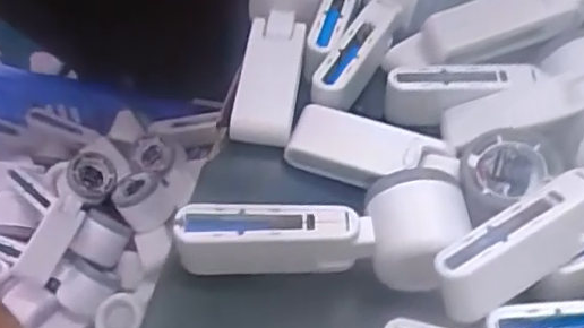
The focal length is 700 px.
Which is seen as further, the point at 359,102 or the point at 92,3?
the point at 92,3

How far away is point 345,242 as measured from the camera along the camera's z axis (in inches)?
15.35

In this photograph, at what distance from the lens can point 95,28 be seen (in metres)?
0.848

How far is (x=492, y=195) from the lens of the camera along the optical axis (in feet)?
1.304

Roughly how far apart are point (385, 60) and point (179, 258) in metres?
0.204

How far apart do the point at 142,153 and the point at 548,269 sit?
0.529 metres

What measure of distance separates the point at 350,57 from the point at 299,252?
0.136 metres

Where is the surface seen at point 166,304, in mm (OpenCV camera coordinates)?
(-70, 79, 392)

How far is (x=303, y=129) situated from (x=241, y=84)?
0.054 metres

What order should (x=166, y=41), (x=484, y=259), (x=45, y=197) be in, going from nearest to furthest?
(x=484, y=259) → (x=45, y=197) → (x=166, y=41)

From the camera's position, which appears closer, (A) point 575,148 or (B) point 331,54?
(A) point 575,148

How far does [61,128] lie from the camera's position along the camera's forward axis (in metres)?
0.898

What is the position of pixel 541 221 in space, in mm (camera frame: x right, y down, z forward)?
(127, 29, 362)

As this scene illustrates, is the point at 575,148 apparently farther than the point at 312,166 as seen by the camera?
No

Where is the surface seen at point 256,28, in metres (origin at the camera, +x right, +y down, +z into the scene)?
(-0.024, -0.092, 0.477)

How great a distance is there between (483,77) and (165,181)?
0.434m

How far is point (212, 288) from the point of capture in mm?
400

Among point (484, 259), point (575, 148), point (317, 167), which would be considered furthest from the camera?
point (317, 167)

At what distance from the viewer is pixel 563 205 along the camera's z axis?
363 millimetres

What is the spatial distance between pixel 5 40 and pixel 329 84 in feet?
2.103

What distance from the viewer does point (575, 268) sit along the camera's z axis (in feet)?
1.260

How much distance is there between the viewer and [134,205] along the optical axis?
774 mm

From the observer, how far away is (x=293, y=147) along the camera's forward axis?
442 millimetres
